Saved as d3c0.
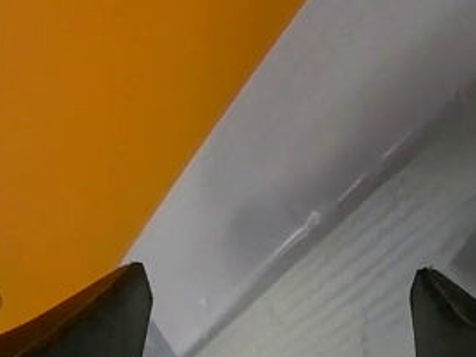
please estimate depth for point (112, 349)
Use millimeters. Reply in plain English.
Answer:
Seen from the camera, point (112, 349) lies at a depth of 126mm.
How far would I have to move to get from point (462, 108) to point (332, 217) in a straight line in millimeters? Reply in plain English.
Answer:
The 3D distance between point (462, 108) and point (332, 217) comes to 42mm.
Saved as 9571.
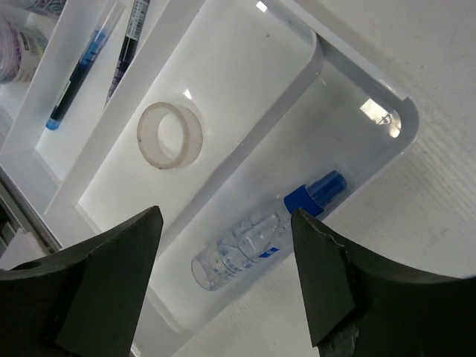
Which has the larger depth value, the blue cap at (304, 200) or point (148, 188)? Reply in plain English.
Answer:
As for the blue cap at (304, 200) and point (148, 188), the farther away is point (148, 188).
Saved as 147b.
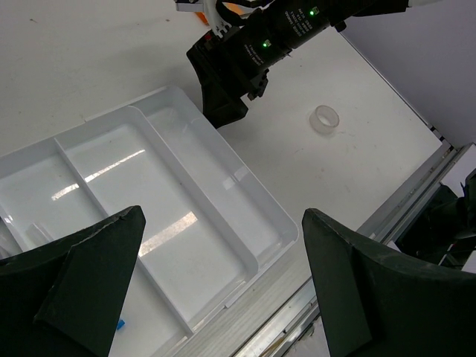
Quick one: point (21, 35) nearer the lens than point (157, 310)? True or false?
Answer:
false
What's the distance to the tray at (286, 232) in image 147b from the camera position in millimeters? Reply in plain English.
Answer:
Looking through the camera, the tray at (286, 232) in image 147b is about 387mm away.
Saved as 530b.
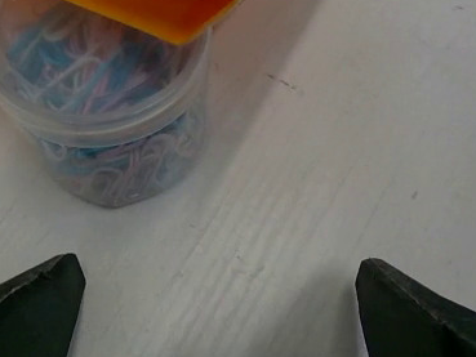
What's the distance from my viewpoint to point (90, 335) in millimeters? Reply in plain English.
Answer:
From where the picture was taken, point (90, 335) is about 146mm away.
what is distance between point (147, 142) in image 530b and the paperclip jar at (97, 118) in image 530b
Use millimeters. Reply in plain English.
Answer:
The estimated distance from the paperclip jar at (97, 118) in image 530b to point (147, 142) in image 530b is 18mm.
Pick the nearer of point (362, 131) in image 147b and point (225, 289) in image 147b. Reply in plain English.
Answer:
Measured from the camera, the closer of point (362, 131) in image 147b and point (225, 289) in image 147b is point (225, 289) in image 147b.
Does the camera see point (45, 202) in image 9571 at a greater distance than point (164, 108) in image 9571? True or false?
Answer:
true
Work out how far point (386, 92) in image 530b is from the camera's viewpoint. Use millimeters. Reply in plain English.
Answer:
Point (386, 92) in image 530b has a depth from the camera of 187mm.
